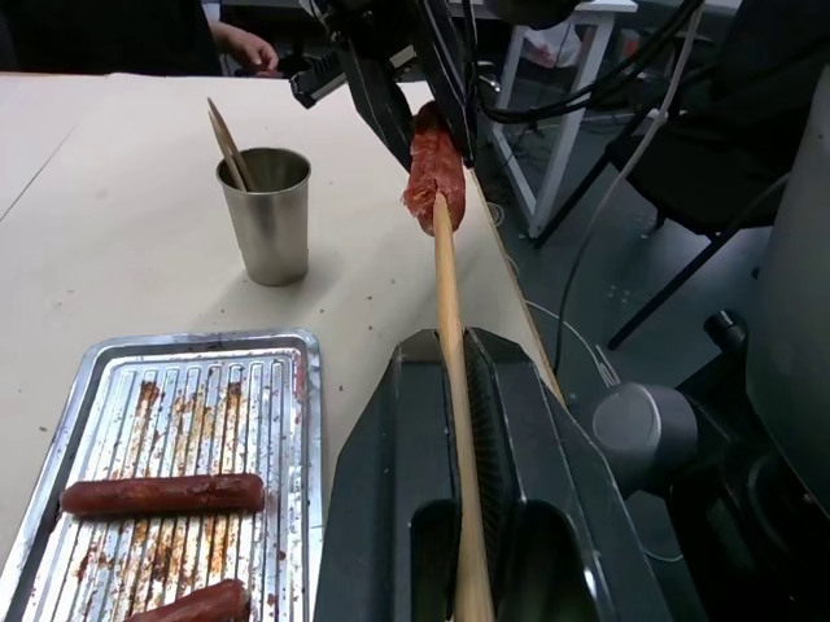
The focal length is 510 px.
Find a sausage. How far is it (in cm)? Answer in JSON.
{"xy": [433, 167], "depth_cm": 18.1}
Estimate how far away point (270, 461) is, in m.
0.266
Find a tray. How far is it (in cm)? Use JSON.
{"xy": [221, 415], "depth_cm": 28.6}
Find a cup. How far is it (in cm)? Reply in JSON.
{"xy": [267, 215], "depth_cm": 32.5}
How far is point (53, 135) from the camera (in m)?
0.510
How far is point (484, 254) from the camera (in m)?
0.420
